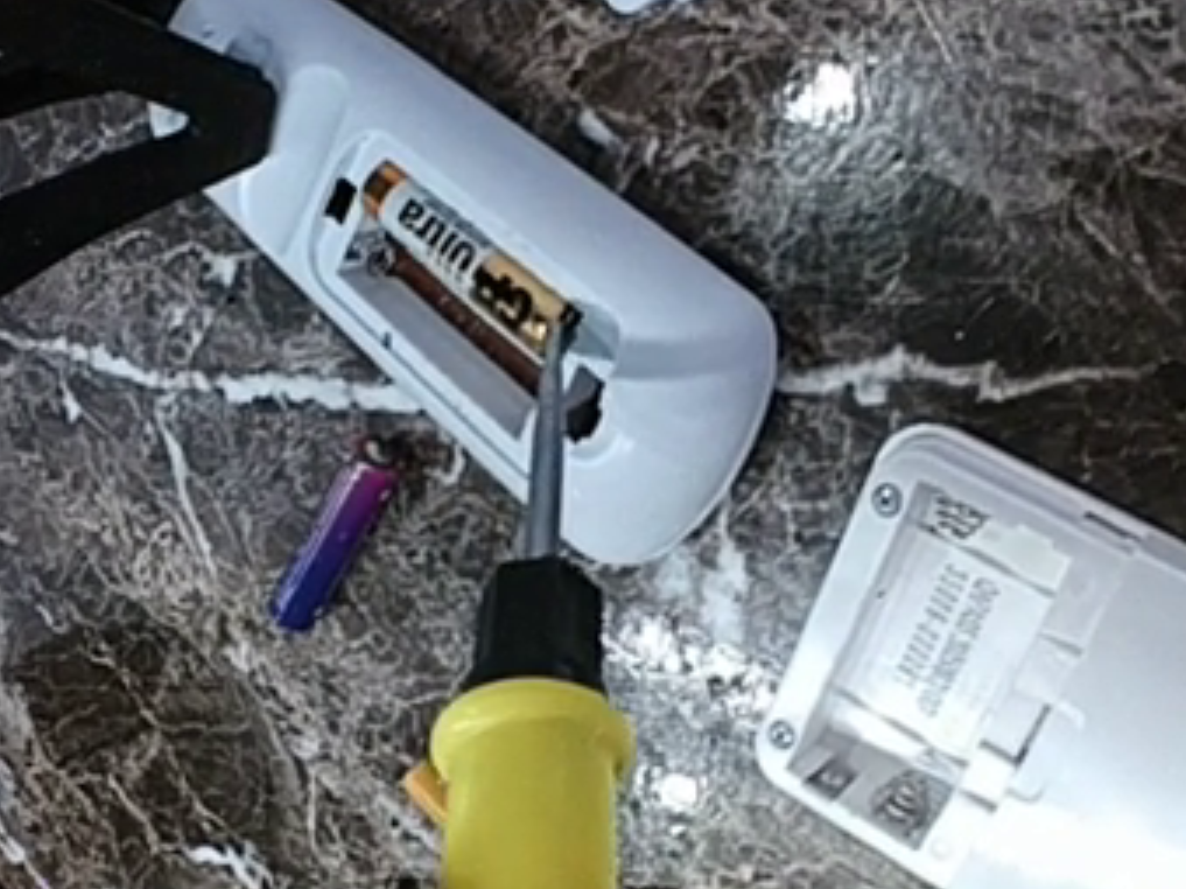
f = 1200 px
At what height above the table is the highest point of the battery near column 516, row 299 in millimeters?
Around 20 mm.

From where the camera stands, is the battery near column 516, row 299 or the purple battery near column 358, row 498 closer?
The battery.

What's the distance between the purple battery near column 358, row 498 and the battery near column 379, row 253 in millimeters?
Around 47 mm.

